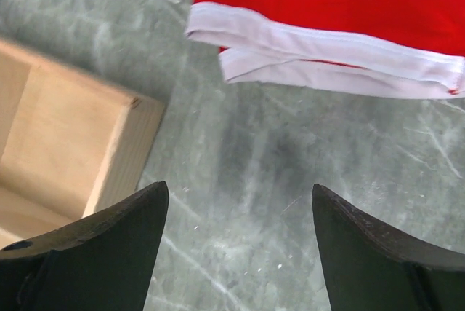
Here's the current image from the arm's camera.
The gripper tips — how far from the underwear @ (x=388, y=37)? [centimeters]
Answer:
approx. 13.6 centimeters
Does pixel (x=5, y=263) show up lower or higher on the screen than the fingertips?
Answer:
lower
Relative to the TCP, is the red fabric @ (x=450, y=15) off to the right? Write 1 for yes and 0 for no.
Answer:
1
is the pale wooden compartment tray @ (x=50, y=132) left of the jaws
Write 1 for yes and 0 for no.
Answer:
1
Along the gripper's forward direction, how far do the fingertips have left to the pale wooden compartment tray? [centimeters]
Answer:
approx. 8.4 centimeters
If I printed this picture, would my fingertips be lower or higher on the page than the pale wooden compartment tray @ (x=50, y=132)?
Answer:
lower
